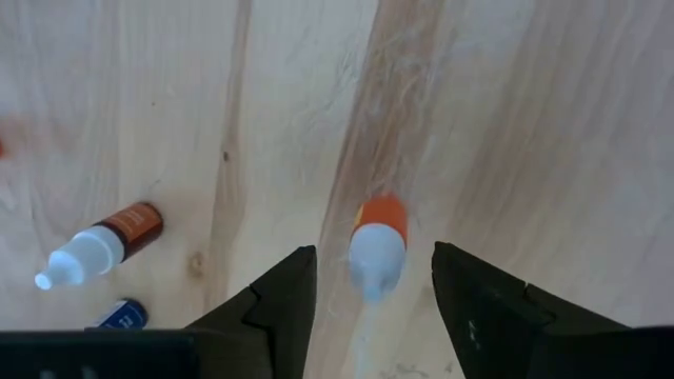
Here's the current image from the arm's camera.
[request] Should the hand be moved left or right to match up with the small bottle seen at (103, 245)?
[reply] Left
